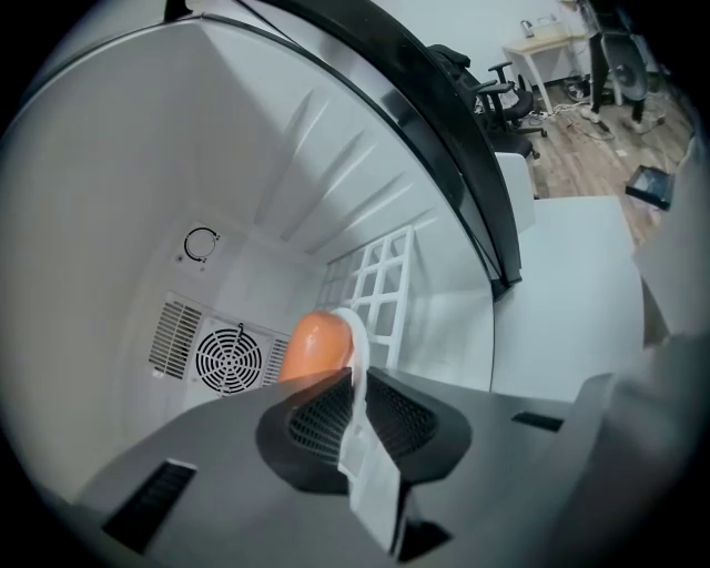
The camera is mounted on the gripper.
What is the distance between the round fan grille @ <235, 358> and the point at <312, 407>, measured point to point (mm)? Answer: Approx. 172mm
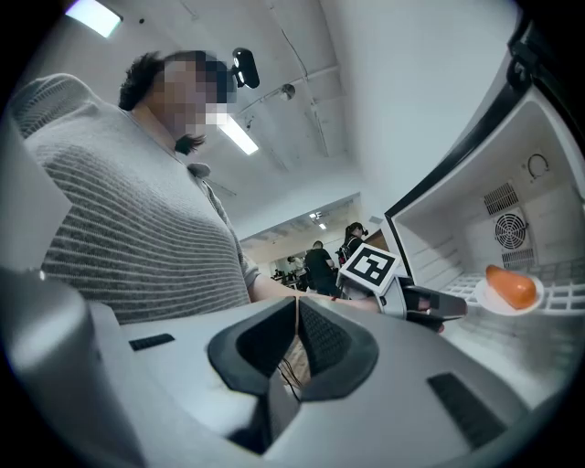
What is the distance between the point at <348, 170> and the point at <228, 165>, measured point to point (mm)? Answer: Approx. 2532mm
